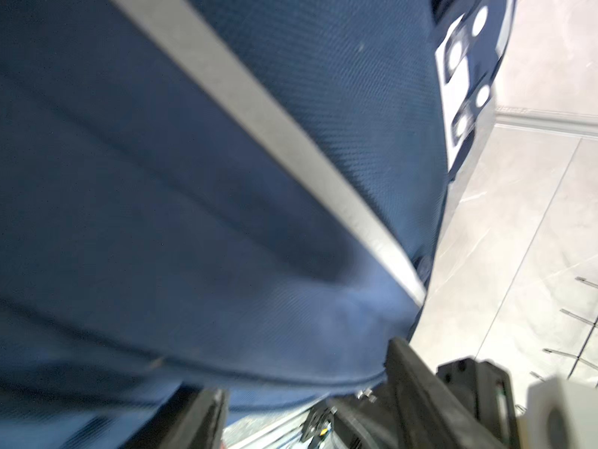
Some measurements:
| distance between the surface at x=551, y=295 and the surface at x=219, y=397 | 82.2 centimeters |
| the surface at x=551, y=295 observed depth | 58.7 centimeters |
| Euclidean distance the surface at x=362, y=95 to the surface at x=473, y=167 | 74.6 centimeters |
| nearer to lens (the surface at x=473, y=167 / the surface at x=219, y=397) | The surface at x=219, y=397 |
